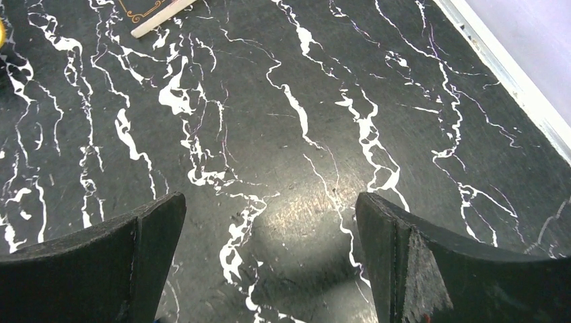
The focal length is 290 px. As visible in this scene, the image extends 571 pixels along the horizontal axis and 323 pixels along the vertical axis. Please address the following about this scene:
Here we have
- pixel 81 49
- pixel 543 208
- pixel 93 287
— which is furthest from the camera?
pixel 81 49

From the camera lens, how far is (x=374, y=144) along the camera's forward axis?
0.735 ft

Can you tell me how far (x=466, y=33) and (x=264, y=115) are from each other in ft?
0.586

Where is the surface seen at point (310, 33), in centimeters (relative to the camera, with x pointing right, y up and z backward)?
(2.2, 11.4, -25.5)

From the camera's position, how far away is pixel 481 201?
20.4 centimetres

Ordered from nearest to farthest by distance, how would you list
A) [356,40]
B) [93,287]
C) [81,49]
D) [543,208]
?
[93,287], [543,208], [356,40], [81,49]

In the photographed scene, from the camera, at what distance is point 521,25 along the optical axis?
8.67 inches

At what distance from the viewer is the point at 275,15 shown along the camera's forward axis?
264 millimetres

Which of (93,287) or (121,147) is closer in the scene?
(93,287)

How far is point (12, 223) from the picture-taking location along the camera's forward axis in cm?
25.0

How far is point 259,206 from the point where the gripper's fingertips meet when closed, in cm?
7.7

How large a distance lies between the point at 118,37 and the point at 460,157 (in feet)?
1.061

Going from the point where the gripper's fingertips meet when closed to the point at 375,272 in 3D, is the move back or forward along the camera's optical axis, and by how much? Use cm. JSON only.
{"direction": "back", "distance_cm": 2.8}

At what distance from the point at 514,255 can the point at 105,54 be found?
338mm

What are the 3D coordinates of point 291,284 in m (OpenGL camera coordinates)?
(0.004, -0.086, -0.208)

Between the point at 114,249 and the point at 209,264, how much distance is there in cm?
14.2

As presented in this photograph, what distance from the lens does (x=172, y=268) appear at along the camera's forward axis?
22.2cm

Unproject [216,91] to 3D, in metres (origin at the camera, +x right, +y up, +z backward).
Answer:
(-0.060, 0.063, -0.254)

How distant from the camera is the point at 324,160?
22.6 centimetres

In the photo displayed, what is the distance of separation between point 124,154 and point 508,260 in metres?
0.269

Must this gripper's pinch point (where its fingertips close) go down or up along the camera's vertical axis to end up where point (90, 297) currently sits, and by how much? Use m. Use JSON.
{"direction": "down", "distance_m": 0.018}

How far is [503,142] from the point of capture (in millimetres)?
211

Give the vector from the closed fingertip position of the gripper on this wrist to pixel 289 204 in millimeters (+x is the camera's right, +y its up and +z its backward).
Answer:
(11, -13, -73)

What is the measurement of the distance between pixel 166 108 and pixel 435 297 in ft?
0.809

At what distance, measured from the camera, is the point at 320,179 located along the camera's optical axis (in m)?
0.223

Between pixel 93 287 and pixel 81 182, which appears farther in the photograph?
pixel 81 182

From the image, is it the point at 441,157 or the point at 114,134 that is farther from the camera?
the point at 114,134
